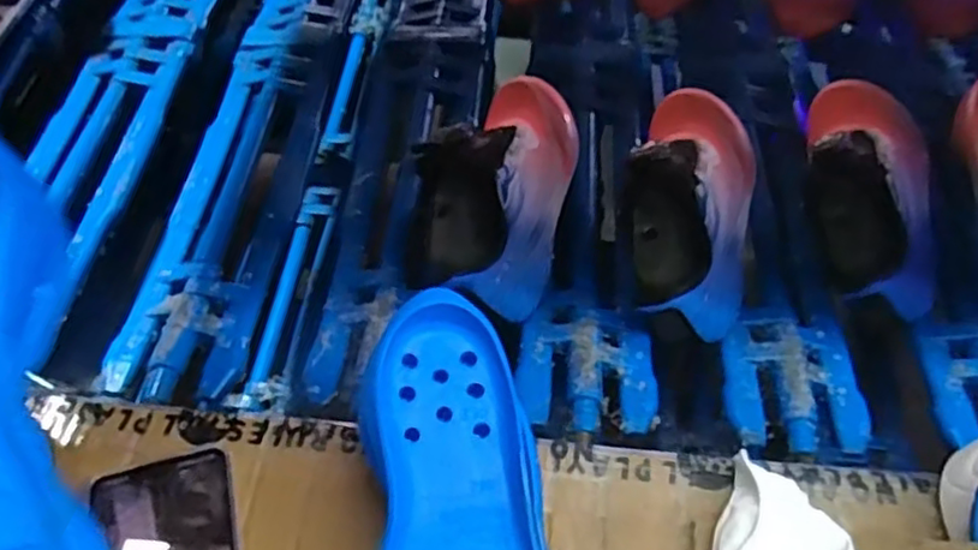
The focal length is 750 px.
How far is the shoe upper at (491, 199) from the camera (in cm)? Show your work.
Edge pixels: (539, 78), (485, 305)
Actual size ≈ 17.5 cm
Size in pixels = √((539 − 485)² + (305 − 78)²) = 233 px
Depth = focal length × actual size / size in pixels = 750 × 17.5 / 233 = 56.3 cm
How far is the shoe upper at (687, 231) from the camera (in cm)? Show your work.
Edge pixels: (712, 93), (686, 324)
Actual size ≈ 17.3 cm
Size in pixels = √((712 − 686)² + (324 − 93)²) = 232 px
Depth = focal length × actual size / size in pixels = 750 × 17.3 / 232 = 55.9 cm
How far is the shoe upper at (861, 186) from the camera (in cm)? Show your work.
Edge pixels: (856, 78), (869, 295)
Actual size ≈ 16.6 cm
Size in pixels = √((869 − 856)² + (295 − 78)²) = 217 px
Depth = focal length × actual size / size in pixels = 750 × 16.6 / 217 = 57.4 cm
